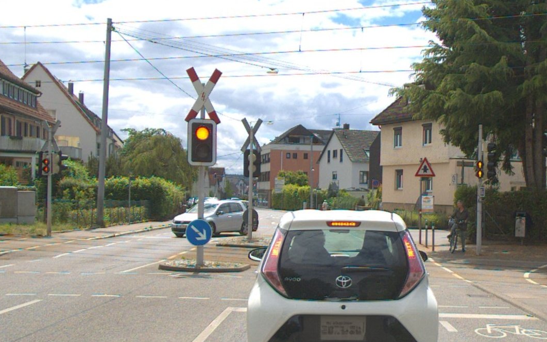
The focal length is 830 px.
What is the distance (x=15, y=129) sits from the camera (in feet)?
203

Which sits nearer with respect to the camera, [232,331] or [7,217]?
[232,331]

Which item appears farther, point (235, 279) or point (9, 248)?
point (9, 248)

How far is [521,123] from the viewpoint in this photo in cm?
2895

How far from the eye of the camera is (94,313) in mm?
11749

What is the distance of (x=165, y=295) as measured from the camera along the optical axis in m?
14.0

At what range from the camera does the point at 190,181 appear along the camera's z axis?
77.5m

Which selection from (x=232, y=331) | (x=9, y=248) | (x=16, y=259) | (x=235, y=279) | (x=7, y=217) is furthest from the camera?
(x=7, y=217)

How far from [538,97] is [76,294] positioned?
57.8 ft

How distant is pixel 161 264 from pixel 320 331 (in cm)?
1525

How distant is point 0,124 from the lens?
5822cm

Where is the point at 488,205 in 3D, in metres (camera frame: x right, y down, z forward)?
(7.88, 1.20, 30.04)

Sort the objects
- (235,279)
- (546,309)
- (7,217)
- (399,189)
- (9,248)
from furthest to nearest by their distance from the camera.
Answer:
1. (399,189)
2. (7,217)
3. (9,248)
4. (235,279)
5. (546,309)

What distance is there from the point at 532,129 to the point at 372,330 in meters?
24.4

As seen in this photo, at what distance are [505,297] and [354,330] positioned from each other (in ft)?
28.2

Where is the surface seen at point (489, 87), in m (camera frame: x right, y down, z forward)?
(7.38, -2.73, 28.08)

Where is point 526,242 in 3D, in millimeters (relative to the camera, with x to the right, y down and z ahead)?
(9028, 2415, 29048)

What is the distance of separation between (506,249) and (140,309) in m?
18.5

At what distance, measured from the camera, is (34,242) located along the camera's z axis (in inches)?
1162

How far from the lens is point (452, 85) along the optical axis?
27.9 m

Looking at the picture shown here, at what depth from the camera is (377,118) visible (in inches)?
2357

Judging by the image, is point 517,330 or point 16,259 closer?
point 517,330

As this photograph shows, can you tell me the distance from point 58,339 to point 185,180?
2534 inches
